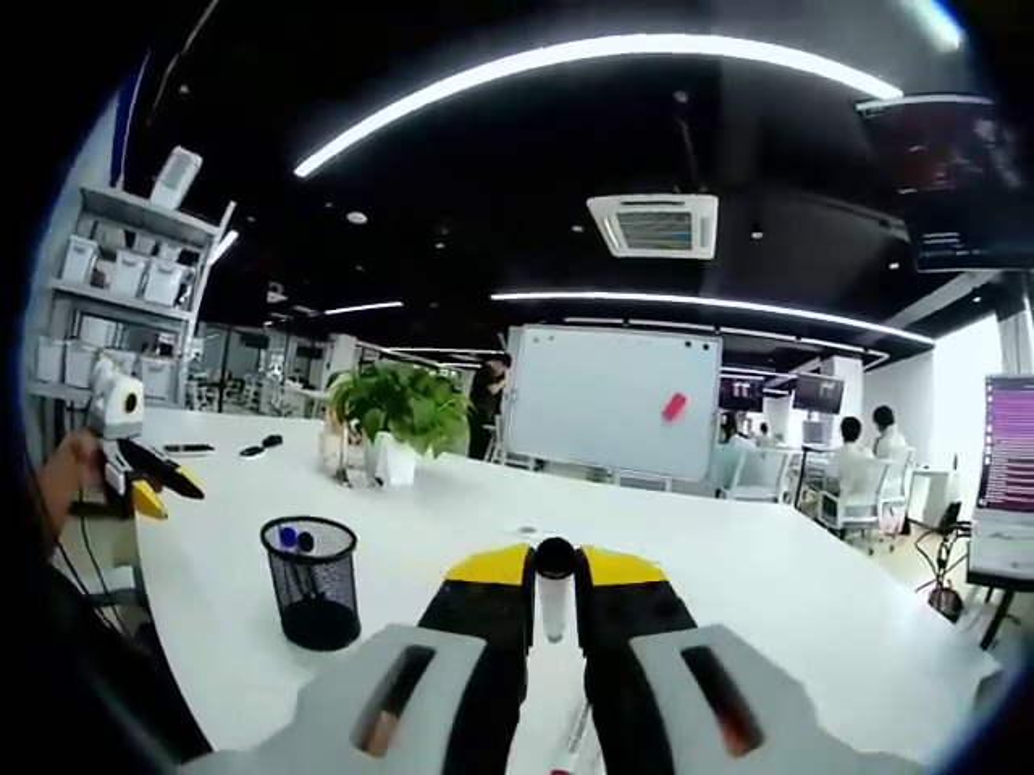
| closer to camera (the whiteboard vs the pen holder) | The pen holder. |
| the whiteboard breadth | 24.4 inches. |
